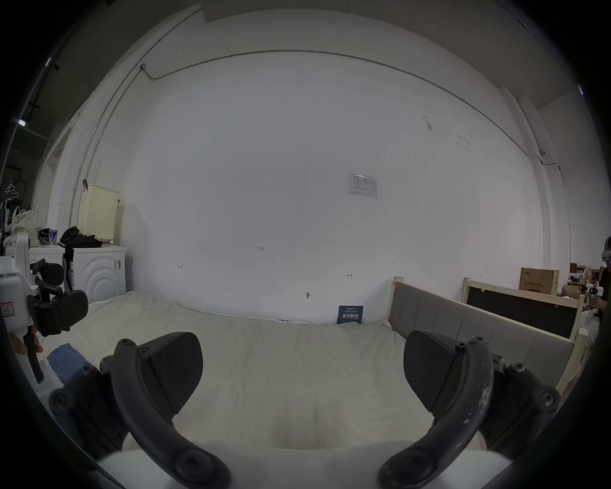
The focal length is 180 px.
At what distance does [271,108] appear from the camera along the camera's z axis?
1199 millimetres

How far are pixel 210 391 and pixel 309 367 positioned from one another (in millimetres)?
390

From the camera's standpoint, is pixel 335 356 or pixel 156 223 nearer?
pixel 335 356

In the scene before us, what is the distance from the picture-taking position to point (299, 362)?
651 mm

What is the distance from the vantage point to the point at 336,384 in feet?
1.687

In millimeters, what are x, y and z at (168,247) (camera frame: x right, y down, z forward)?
(-1082, 22, 1162)

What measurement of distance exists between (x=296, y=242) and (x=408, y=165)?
1104 millimetres

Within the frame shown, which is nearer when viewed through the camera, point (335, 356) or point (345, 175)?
point (335, 356)

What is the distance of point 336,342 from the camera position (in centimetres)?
85.2

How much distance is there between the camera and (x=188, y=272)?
1.162 metres

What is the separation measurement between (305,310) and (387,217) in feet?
2.889

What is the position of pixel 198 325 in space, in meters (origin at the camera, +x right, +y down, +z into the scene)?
(-0.600, 0.448, 0.833)

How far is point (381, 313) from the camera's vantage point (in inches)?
47.04

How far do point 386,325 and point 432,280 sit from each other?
0.577 meters

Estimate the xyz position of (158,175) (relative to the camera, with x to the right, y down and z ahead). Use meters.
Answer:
(-1.310, -0.618, 1.168)

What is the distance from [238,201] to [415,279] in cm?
143.5

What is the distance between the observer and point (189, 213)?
3.847 feet

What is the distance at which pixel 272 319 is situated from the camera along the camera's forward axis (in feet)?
3.789

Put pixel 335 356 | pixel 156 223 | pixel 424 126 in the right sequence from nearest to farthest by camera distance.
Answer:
pixel 335 356
pixel 156 223
pixel 424 126

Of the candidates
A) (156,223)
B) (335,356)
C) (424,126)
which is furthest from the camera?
(424,126)

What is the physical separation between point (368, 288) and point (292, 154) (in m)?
1.099

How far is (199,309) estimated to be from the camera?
1.157 m
